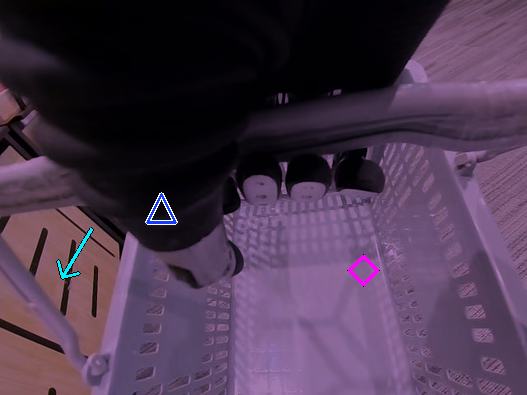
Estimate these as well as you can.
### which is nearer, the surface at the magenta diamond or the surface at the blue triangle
the surface at the blue triangle

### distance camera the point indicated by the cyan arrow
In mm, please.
695 millimeters

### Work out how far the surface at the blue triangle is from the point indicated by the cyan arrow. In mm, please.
843 millimeters

